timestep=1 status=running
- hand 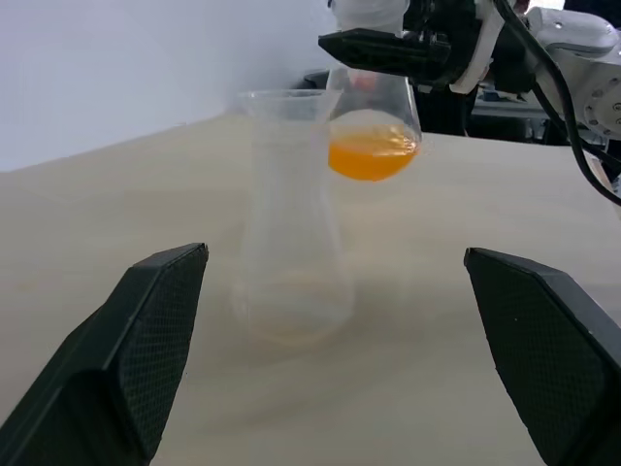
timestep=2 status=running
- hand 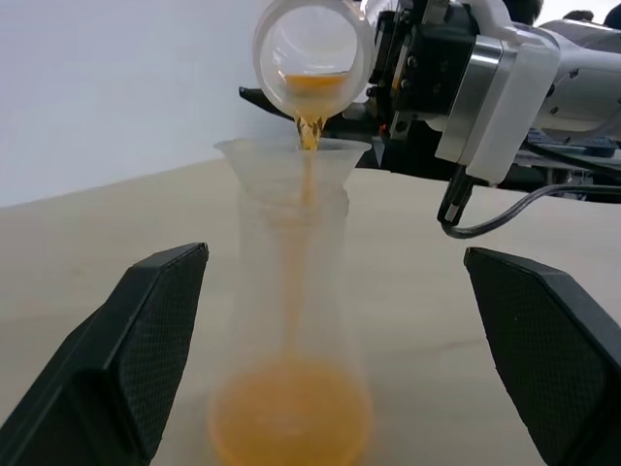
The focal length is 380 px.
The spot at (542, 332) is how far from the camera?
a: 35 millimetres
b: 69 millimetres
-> b
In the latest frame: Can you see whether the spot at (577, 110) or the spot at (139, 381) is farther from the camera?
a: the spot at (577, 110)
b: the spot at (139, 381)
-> a
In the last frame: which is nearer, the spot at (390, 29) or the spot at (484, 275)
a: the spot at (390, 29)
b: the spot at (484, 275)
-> b
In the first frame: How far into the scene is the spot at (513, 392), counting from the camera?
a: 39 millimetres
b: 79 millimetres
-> b
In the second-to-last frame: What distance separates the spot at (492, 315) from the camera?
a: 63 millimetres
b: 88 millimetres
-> b
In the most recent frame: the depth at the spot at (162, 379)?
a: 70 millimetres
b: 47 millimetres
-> a
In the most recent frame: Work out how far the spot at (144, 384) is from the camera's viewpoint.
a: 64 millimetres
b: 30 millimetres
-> a
